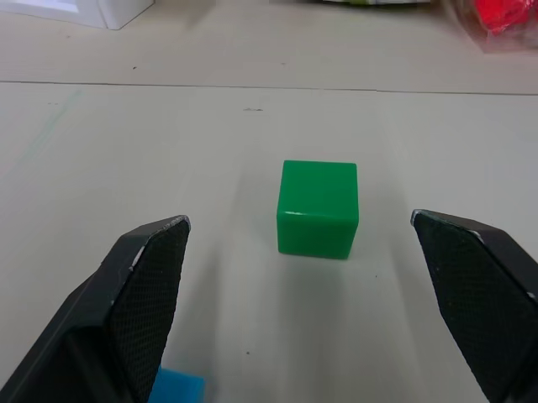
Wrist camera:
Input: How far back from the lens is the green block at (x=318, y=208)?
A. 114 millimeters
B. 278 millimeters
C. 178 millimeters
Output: A
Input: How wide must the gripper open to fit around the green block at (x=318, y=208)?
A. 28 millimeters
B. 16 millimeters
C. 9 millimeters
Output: A
